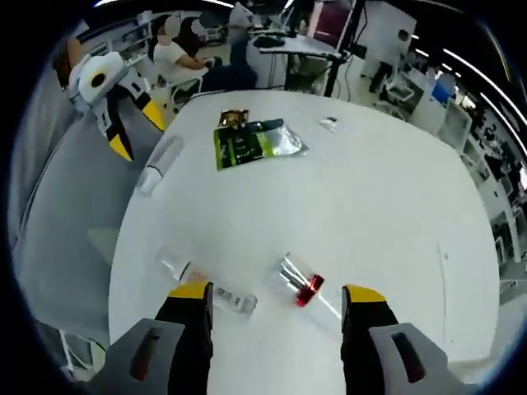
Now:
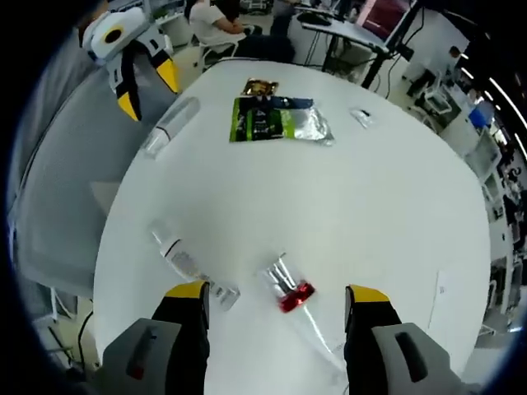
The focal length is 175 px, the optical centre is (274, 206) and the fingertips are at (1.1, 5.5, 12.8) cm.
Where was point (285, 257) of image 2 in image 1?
[290, 256]
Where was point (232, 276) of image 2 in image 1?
[246, 284]
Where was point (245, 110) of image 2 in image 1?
[225, 139]
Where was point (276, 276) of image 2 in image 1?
[286, 276]
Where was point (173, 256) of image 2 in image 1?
[187, 278]
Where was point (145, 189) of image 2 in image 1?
[147, 224]
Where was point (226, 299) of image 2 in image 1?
[246, 306]
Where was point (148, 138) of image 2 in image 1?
[141, 179]
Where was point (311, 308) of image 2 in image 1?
[326, 295]
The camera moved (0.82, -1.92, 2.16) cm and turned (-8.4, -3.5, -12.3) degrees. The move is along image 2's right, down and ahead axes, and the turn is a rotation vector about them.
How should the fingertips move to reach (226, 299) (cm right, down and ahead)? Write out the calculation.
In image 1: (246, 306)
Lens distortion: noticeable, but triangulation still works here
Without the rotation = (246, 306) rotated by (8.4, 3.5, 12.3) degrees = (242, 267)
Parallax in y = 267 − 299 = -32 px
Pixels from centre = 267 − 206 = 61 px
Depth = (focal length × move down − pixels from centre × move ahead) / parallax = (175 × (-1.92) − 61 × 2.16) / (-32) = (-336 − 131.76) / (-32) = -467.76 / (-32) = 14.6 cm
Right of the camera ≈ -4.5 cm
Down from the camera ≈ 8.9 cm
From the fingertips = (right, down, depth) − fingertips = (-4.5, 8.9, 14.6) − (1.1, 5.5, 12.8) = (-5.6, 3.4, 1.8) cm
Between the fingers? no
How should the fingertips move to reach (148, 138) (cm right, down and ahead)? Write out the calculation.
In image 1: (141, 179)
Lens distortion: too large to triangulate
Depth ≈ 19.3 cm
Right of the camera ≈ -18.5 cm
Down from the camera ≈ -10.0 cm
From the fingertips = (right, down, depth) − fingertips = (-18.5, -10.0, 19.3) − (1.1, 5.5, 12.8) = (-19.6, -15.5, 6.5) cm
Between the fingers? no
